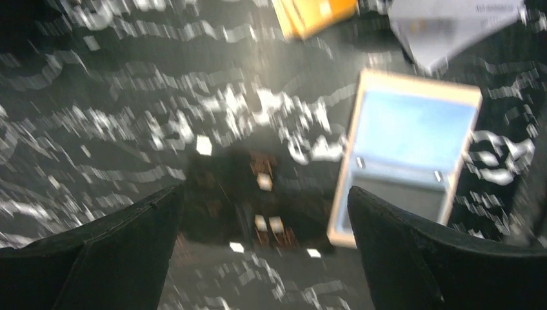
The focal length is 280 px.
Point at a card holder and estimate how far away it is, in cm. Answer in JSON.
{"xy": [419, 81], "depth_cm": 24.5}
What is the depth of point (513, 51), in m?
0.238
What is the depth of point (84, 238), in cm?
7.6
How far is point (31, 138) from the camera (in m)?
0.272
